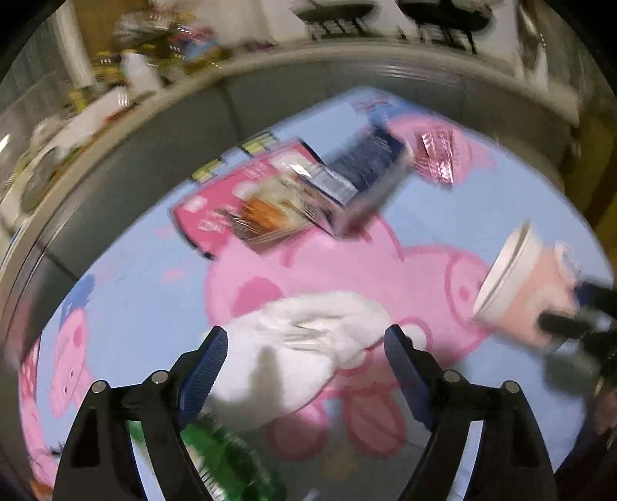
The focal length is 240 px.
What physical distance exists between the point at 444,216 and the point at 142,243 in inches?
13.61

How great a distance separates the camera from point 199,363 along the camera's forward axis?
80mm

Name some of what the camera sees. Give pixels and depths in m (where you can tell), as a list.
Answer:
- stove (385, 15)
- crushed green can (228, 463)
- snack wrapper (266, 215): 0.205 m
- grey counter (162, 130): 0.517 m
- crumpled white tissue (292, 347): 0.150 m
- blue carton (362, 173): 0.168 m

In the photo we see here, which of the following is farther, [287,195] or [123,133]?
[123,133]

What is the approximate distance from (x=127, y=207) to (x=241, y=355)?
0.600 m

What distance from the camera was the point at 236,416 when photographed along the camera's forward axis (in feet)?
0.432

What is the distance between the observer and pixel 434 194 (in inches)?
8.30

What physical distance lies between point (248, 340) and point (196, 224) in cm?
15.3

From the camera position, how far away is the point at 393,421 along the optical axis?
0.119 meters

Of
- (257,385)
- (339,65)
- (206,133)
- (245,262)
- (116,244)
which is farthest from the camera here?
(206,133)

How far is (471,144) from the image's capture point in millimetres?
253

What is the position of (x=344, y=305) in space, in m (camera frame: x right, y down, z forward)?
(0.024, 0.025, 0.144)

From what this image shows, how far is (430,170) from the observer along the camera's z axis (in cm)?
22.8

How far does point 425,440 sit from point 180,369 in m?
0.150

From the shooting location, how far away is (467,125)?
43.8cm

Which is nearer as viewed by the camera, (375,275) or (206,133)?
(375,275)

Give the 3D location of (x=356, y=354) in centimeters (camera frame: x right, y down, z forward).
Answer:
(3.4, 5.9, 14.5)

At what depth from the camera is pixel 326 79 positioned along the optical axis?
20.56 inches
